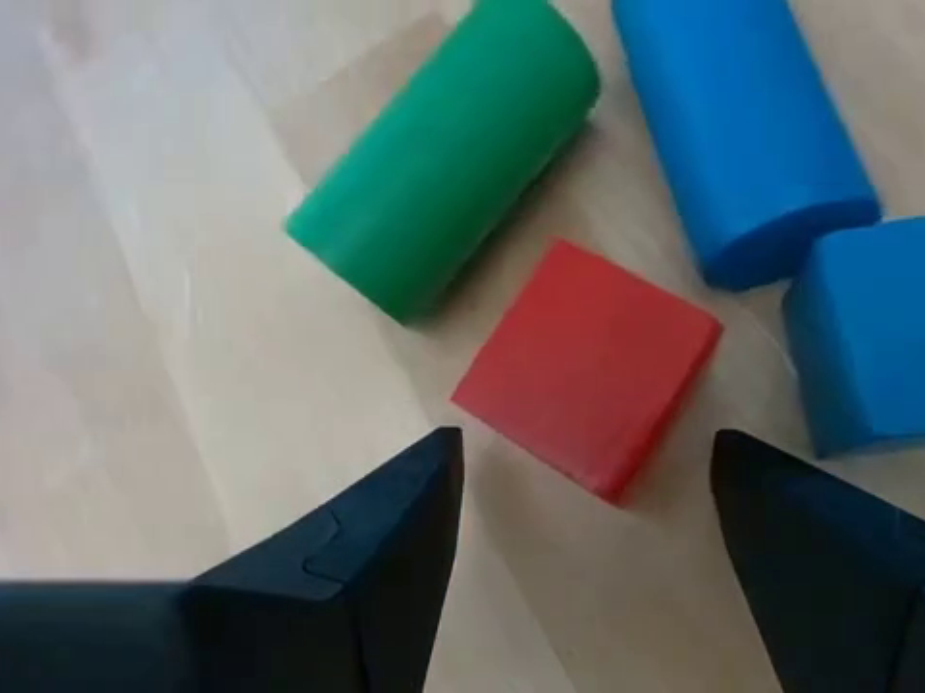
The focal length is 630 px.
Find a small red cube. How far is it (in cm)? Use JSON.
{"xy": [596, 353], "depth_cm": 8.9}
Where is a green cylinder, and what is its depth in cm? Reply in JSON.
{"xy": [394, 220], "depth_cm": 10.6}
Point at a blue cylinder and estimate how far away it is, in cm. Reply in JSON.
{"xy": [762, 166], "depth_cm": 9.3}
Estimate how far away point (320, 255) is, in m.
0.10
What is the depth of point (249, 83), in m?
0.15
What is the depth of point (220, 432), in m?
0.13
